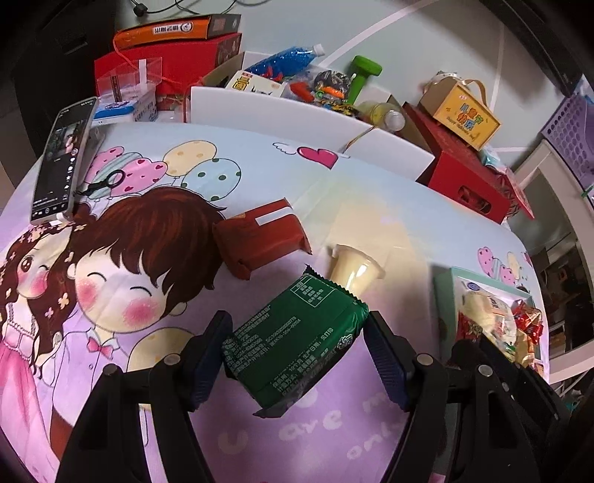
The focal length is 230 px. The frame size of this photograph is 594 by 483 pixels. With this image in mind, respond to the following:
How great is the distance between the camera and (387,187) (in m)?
0.282

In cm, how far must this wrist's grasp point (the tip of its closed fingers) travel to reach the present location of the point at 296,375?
5.0

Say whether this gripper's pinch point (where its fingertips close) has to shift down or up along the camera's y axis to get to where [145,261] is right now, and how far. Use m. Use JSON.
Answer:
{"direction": "up", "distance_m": 0.031}

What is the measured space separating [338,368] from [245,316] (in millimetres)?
81

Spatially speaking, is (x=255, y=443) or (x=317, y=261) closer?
(x=255, y=443)

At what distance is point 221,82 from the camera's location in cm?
34.0

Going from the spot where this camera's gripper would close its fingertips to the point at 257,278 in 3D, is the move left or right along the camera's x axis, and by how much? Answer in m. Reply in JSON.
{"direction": "left", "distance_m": 0.030}

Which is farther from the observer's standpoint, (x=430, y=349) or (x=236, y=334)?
(x=430, y=349)

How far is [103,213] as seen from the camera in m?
0.158

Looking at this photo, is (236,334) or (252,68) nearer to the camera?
(236,334)

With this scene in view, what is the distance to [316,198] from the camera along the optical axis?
23.1cm

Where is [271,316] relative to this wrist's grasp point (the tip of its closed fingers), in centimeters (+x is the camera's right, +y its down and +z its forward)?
(-1.2, -0.5, -2.1)

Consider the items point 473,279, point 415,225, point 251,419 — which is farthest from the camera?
point 415,225

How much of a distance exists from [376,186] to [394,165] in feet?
0.349

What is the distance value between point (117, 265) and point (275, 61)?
1.637 feet

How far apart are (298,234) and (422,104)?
591 millimetres

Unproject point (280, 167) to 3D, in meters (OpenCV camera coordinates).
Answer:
(-0.017, -0.098, 0.239)

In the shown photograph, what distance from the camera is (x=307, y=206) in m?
0.223

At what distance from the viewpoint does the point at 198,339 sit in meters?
0.087

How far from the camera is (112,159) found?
0.188 m

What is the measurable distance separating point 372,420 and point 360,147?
1.144ft

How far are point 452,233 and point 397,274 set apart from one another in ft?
0.533

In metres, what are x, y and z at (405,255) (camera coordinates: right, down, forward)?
(0.121, 0.000, 0.231)

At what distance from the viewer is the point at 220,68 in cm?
30.8

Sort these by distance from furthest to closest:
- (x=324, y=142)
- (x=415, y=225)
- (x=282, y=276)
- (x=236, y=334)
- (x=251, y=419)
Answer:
(x=324, y=142)
(x=415, y=225)
(x=282, y=276)
(x=251, y=419)
(x=236, y=334)

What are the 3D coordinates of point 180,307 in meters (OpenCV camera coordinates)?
(-0.082, 0.037, 0.146)

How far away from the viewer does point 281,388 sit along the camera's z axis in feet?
0.259
